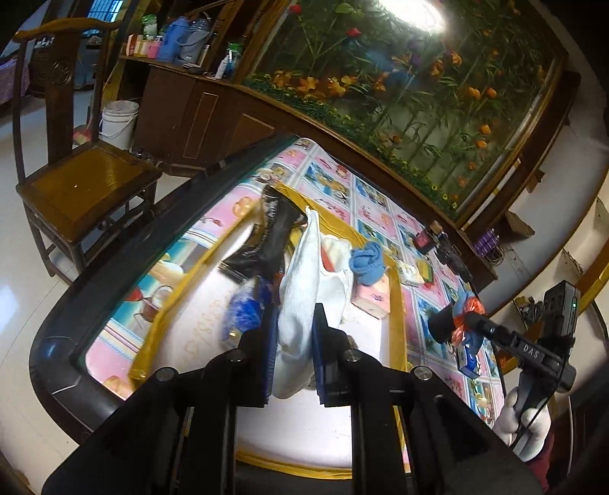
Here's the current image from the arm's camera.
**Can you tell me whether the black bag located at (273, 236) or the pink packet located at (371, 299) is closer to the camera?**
black bag

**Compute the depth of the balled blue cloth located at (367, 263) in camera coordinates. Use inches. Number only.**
11.6

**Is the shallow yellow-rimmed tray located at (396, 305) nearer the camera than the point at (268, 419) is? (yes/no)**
No

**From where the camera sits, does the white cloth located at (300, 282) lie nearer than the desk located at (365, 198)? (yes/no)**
Yes

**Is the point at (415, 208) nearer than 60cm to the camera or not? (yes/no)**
No

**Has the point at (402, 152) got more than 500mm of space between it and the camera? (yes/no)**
Yes

